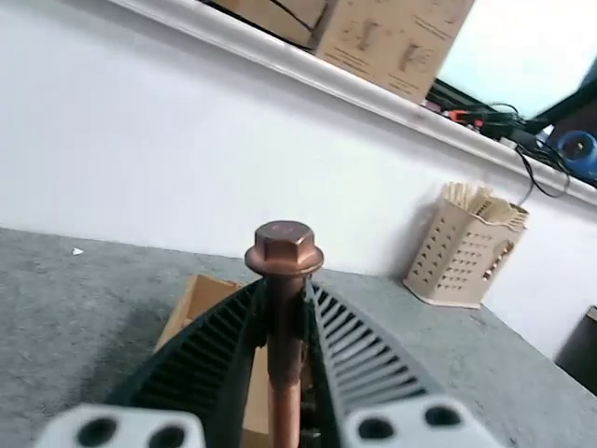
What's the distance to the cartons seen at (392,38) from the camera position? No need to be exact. 0.49 m or so.
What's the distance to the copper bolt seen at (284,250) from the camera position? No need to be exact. 0.11 m or so.
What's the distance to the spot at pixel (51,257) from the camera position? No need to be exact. 0.43 m or so.
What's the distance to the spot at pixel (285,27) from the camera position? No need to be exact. 0.44 m or so.
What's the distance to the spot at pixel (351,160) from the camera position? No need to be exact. 0.57 m or so.
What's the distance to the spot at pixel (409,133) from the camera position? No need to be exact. 0.59 m or so.
